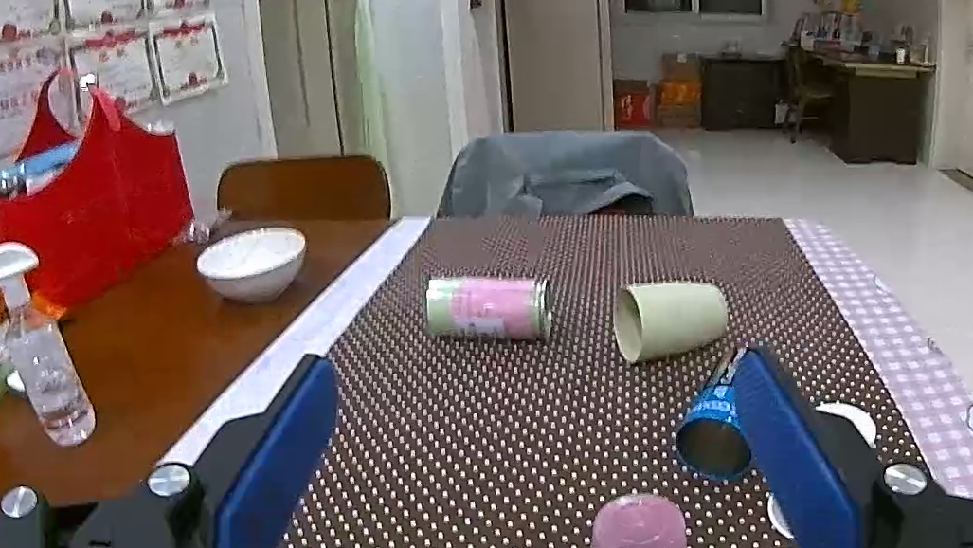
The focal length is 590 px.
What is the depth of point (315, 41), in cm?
238.7
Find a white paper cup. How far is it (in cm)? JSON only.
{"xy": [657, 320], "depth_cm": 54.7}
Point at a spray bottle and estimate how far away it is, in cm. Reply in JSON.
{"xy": [56, 406], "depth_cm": 42.0}
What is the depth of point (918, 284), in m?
2.020
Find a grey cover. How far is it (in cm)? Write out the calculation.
Position in the image: (551, 171)
Edges: (450, 174), (686, 173)
Apparent size = √((686 - 450)² + (174 - 173)²) = 236 px
True size ≈ 49.2 cm
Depth = focal length × true size / apparent size = 590 × 49.2 / 236 = 123.0 cm
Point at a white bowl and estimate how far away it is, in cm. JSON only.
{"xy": [272, 264], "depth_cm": 79.2}
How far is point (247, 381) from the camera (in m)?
0.558
